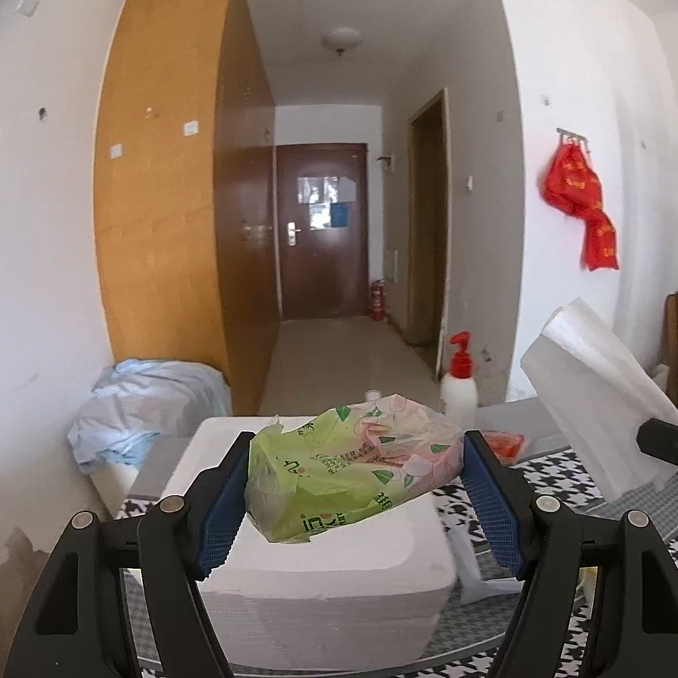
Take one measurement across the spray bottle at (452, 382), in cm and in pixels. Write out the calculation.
Physical span ≈ 4.1 cm
Endpoints: (440, 384), (474, 380)
Span in the image = √((474 − 440)² + (384 − 380)²) = 34 px
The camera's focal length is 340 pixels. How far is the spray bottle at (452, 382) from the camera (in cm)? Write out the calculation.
Depth = focal length × physical span ÷ span in the image = 340 × 4.1 ÷ 34 = 41.0 cm
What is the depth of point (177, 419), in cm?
97.6
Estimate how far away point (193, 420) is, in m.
1.071
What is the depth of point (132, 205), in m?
1.073
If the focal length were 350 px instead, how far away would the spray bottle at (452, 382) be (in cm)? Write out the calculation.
Depth = focal length × physical span ÷ span in the image = 350 × 4.1 ÷ 34 = 42.2 cm
